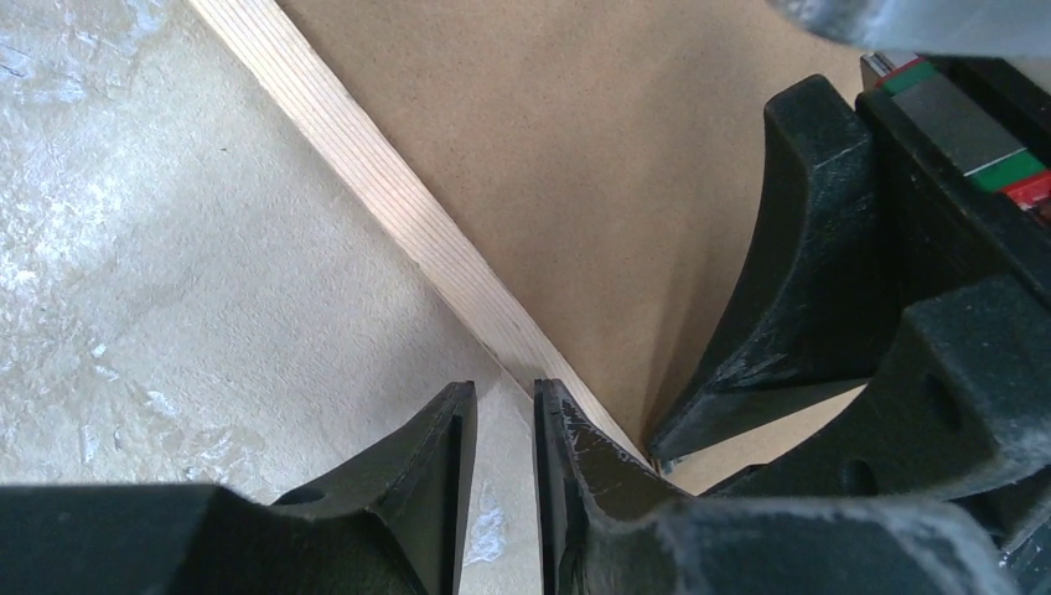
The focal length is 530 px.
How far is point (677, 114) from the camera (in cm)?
16.3
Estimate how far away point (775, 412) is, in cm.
15.7
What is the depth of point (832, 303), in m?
0.117
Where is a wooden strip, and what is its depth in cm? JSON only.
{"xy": [257, 31], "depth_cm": 12.1}
